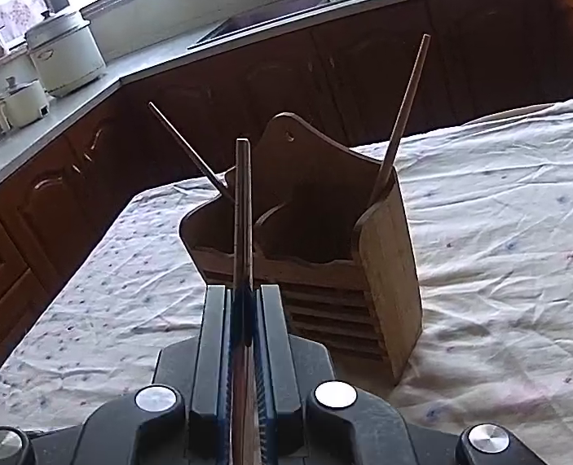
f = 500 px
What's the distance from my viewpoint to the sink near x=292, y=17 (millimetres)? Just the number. 1408
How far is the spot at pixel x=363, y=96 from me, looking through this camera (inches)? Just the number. 58.0
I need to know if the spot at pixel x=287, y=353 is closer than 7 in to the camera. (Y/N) Y
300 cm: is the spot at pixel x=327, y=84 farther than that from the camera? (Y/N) N
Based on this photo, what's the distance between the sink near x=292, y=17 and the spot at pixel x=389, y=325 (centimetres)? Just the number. 129.0
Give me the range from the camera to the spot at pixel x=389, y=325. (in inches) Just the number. 12.9
